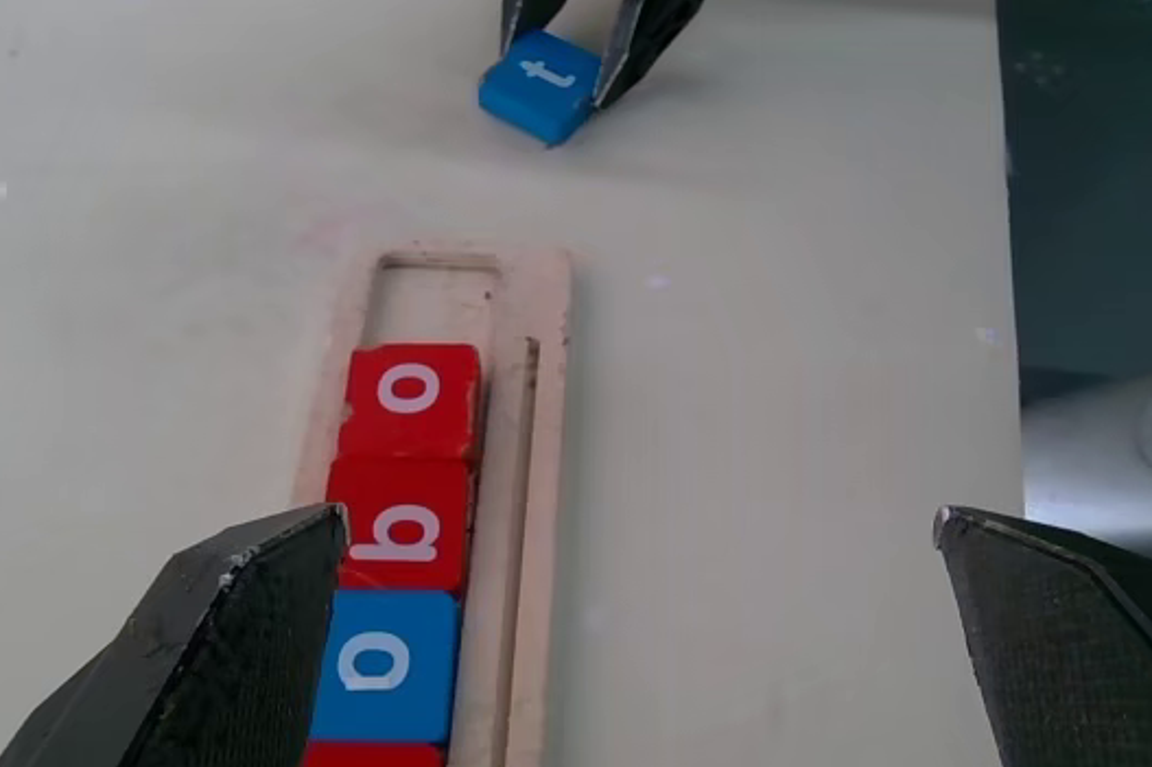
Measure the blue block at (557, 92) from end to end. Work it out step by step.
Real size ≈ 3.1 cm
Endpoints: (500, 61), (590, 110)
Size in pixels = √((590 − 500)² + (110 − 61)²) = 102 px
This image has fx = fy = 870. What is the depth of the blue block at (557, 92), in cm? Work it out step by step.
Depth = focal length × real size / size in pixels = 870 × 3.1 / 102 = 26.4 cm
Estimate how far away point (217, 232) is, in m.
0.235
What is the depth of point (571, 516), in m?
0.197
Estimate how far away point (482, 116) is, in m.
0.257
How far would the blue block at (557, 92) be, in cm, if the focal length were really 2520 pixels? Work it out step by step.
Depth = focal length × real size / size in pixels = 2520 × 3.1 / 102 = 76.6 cm
